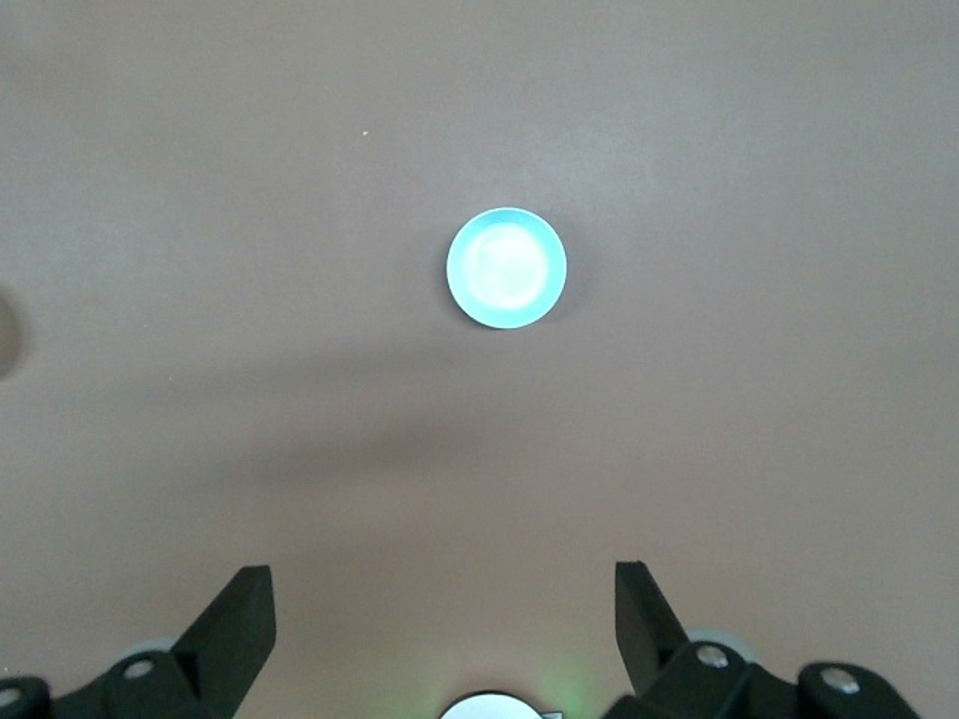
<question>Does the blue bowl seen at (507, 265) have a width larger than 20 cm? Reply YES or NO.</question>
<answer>NO.</answer>
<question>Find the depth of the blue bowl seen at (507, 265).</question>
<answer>24.2 in.</answer>
